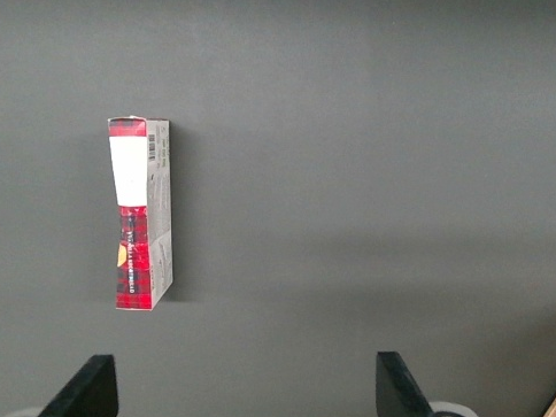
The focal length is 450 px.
How far is the carton located at (140, 213) from where the picture was taken?
[a] 0.469 m [b] 0.298 m
Answer: a
Depth estimate for the point at (365, 296), please.
[a] 0.570 m [b] 0.118 m [c] 0.337 m [d] 0.199 m
Answer: a
How much distance separates the camera from the point at (262, 265)?
[a] 0.560 m [b] 1.143 m
Answer: a
how far away is the point at (211, 26) from the carton located at (140, 213)
[a] 0.105 m [b] 0.226 m
Answer: b
